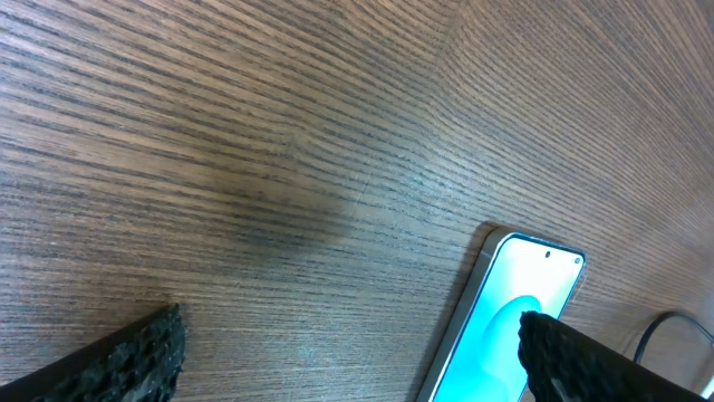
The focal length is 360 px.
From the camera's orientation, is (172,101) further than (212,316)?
No

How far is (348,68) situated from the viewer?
0.10 metres

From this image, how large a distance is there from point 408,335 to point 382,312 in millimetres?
21

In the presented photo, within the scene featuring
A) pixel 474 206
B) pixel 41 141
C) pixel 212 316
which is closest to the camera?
pixel 41 141

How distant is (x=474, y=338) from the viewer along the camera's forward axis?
0.504 feet

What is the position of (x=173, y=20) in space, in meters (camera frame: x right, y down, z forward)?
(-0.040, -0.039, 0.078)

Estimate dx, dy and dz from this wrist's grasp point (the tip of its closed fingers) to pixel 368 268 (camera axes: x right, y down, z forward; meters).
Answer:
(0.005, -0.011, 0.029)

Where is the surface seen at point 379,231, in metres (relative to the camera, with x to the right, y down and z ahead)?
(0.007, 0.010, 0.121)

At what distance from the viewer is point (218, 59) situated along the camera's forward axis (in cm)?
8.4

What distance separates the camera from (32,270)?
0.259 feet

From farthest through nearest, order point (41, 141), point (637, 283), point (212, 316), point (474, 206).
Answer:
1. point (637, 283)
2. point (474, 206)
3. point (212, 316)
4. point (41, 141)

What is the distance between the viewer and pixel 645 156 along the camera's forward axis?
0.19m

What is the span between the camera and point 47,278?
3.17 inches

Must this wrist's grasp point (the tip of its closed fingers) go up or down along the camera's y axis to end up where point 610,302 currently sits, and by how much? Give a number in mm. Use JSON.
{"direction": "down", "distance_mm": 30}

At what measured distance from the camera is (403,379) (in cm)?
15.1

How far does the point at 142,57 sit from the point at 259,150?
1.27 inches

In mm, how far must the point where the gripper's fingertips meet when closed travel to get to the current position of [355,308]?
31

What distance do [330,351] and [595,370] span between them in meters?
0.08

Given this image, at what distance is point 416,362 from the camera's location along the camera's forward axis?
152mm

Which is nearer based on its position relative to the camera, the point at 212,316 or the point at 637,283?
the point at 212,316

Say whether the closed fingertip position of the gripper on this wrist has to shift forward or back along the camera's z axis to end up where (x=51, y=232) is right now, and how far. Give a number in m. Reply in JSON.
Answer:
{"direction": "back", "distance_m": 0.017}

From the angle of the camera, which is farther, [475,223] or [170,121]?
[475,223]

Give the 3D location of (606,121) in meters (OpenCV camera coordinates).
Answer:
(0.115, -0.037, 0.166)

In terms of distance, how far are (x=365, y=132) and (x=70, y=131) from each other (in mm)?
71

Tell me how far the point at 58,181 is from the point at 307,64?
62mm

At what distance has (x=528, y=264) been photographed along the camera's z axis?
0.508ft

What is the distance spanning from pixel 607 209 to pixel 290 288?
0.17 meters
